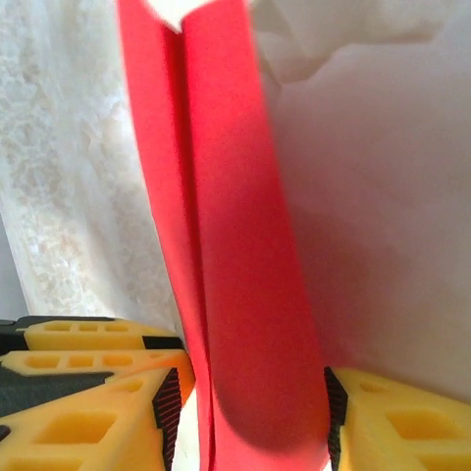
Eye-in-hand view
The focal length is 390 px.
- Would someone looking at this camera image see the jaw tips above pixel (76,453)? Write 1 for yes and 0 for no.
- 1
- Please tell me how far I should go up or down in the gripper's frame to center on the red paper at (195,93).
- Up: 6.3 centimetres
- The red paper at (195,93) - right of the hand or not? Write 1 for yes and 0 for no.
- 0
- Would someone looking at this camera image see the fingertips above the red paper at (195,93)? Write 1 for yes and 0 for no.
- 0
